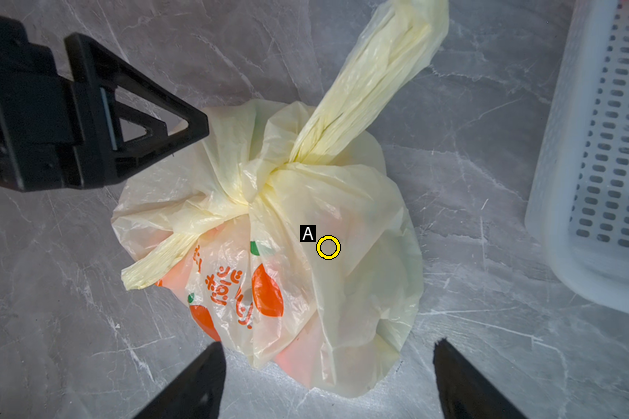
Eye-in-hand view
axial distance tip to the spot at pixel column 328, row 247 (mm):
72
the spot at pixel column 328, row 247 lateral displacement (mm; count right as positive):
1
